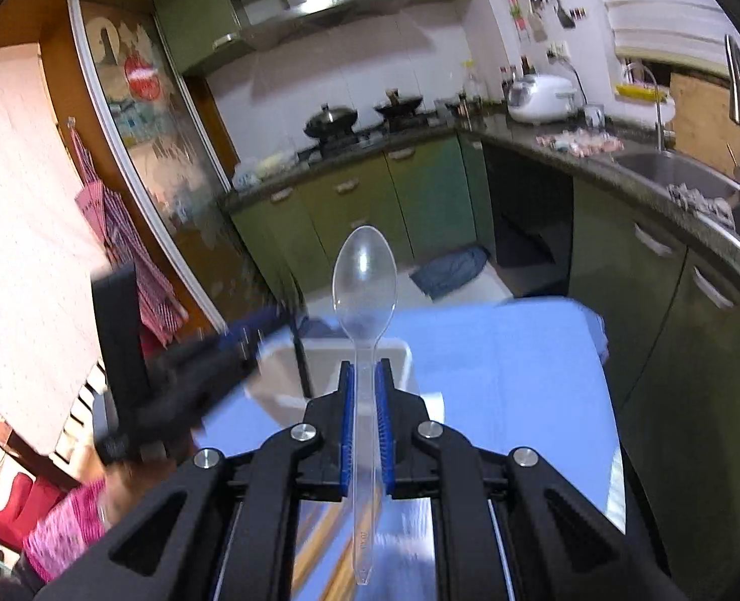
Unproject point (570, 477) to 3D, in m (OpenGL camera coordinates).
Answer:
(0.206, -0.181, -0.229)

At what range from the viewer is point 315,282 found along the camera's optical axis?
1.838 metres

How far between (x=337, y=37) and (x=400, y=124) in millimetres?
761

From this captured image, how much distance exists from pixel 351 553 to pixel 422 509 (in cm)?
8.8

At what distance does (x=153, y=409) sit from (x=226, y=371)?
0.051 m

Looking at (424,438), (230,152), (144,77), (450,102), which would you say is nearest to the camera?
(424,438)

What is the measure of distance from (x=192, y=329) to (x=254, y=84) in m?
1.540

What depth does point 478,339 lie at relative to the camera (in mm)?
416

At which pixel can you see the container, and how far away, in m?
[282, 368], 0.289 m

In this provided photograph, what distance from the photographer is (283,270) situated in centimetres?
175.9

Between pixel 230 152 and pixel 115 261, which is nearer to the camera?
pixel 115 261

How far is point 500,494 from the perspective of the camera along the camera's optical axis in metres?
0.063

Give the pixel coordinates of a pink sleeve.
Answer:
[66,529]

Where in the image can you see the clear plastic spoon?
(365, 287)

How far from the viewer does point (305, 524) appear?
0.907 ft

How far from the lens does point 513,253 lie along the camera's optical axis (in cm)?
128.7

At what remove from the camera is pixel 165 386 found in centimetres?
14.6

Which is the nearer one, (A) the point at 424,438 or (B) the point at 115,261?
(A) the point at 424,438

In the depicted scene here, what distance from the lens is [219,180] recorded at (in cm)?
152.7

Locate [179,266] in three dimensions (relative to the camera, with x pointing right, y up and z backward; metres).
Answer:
(-0.725, 0.127, -1.017)
